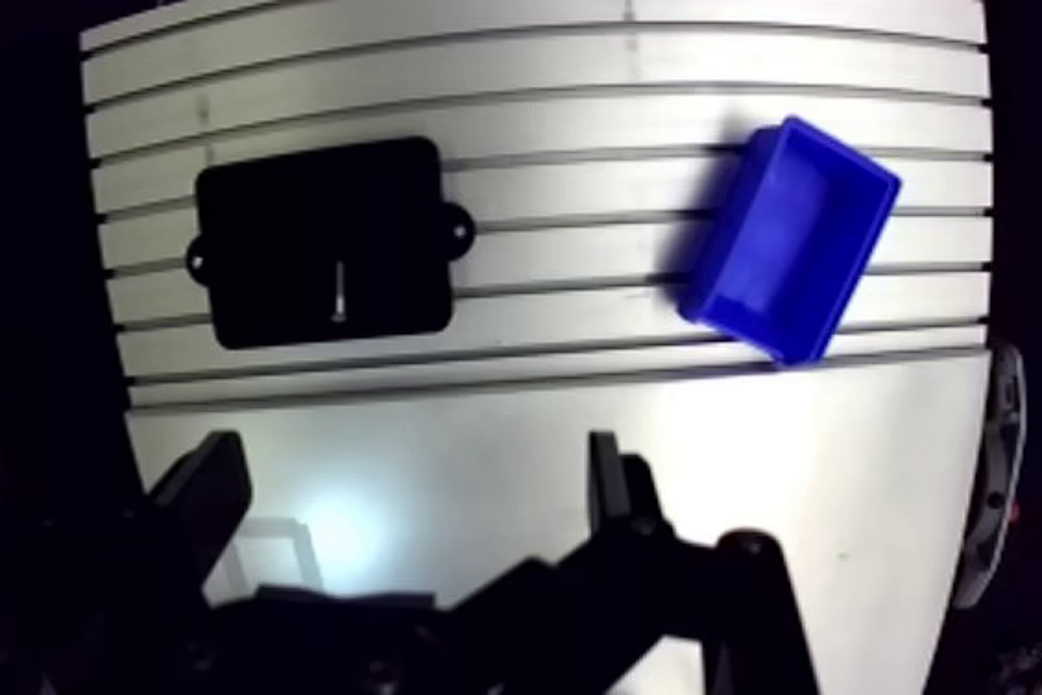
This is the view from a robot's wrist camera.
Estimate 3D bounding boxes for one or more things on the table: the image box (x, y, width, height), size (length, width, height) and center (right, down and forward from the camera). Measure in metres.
1. blue plastic bin: [680, 116, 220, 248]; [0.167, 0.114, 0.072]; [0.197, -0.081, 0.499] m

